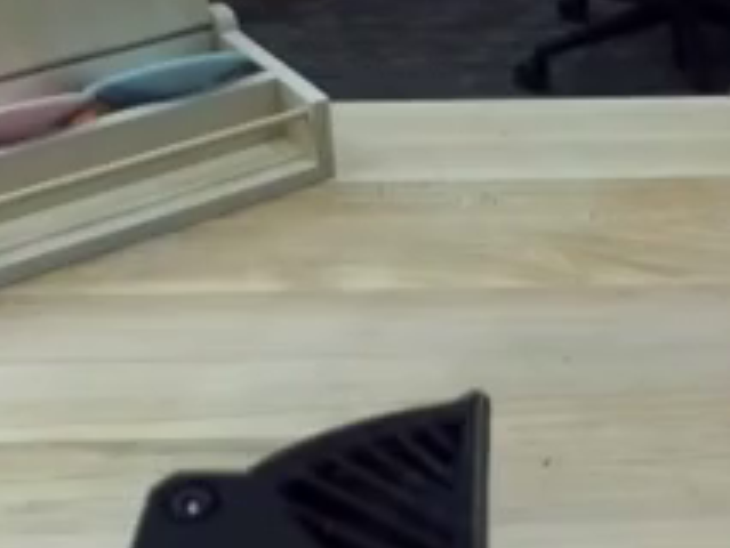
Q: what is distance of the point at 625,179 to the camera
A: Approximately 23.9 in.
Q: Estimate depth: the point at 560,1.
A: Estimated at 136.4 in.
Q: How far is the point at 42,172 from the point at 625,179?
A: I get 10.7 in.
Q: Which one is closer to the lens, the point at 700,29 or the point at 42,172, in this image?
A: The nearer one is the point at 42,172.
